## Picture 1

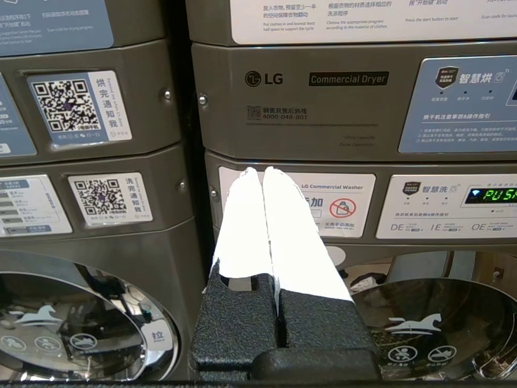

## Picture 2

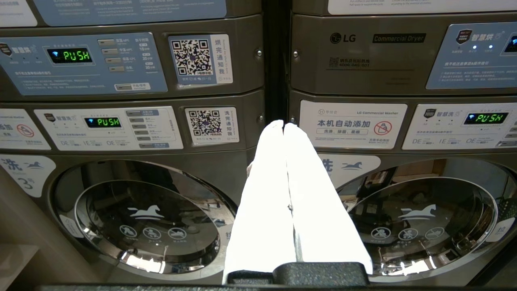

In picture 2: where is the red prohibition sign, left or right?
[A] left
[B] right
A
